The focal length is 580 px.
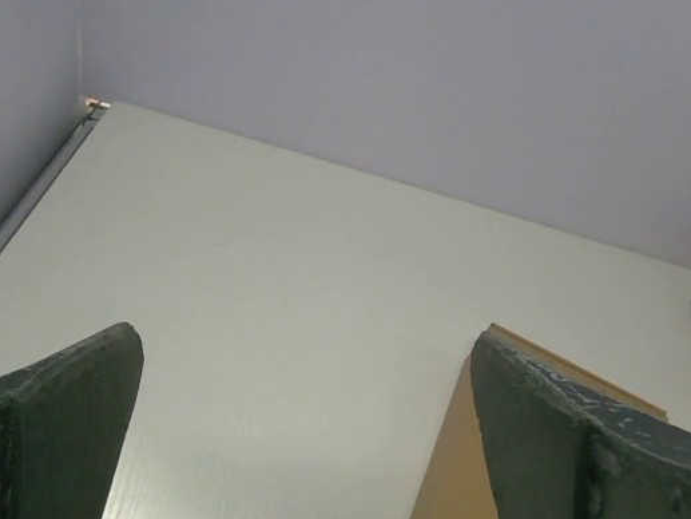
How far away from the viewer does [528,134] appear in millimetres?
720

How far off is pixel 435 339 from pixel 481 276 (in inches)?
5.15

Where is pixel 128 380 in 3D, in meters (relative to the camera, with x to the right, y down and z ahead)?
(-0.052, 0.029, 0.137)

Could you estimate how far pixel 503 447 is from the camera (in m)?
0.121

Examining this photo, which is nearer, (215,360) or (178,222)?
(215,360)

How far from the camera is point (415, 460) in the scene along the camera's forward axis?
1.621 ft

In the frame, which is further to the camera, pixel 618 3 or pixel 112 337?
pixel 618 3

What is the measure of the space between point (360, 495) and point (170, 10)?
0.552 m

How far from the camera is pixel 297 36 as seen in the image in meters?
0.660

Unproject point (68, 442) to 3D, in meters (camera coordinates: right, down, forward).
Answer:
(-0.052, 0.034, 0.105)

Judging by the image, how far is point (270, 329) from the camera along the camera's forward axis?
1.798ft

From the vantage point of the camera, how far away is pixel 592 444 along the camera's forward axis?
0.082 metres

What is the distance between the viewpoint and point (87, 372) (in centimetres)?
11.4

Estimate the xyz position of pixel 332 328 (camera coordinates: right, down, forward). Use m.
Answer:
(-0.014, 0.068, 0.569)

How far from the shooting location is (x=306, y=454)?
47.0cm

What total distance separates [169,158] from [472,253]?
0.384 meters

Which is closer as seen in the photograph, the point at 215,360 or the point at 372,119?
the point at 215,360

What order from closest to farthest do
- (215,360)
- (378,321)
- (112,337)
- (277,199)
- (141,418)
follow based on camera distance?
(112,337) < (141,418) < (215,360) < (378,321) < (277,199)

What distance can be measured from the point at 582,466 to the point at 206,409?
426mm

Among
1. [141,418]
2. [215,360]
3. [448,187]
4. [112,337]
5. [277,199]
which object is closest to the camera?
[112,337]

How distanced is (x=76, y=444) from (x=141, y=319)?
1.407ft

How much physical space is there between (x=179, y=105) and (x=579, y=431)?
731 millimetres

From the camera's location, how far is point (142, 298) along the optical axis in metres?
0.532
